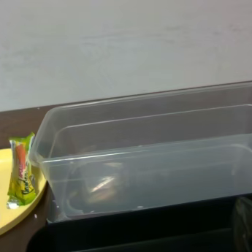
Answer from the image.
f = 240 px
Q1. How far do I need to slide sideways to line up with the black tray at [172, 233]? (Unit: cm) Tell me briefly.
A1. Something like 6.6 centimeters right.

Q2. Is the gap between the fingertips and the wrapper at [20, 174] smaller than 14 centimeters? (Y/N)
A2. N

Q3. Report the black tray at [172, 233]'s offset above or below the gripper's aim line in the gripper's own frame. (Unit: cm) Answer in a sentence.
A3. Jog 14.1 centimeters down.

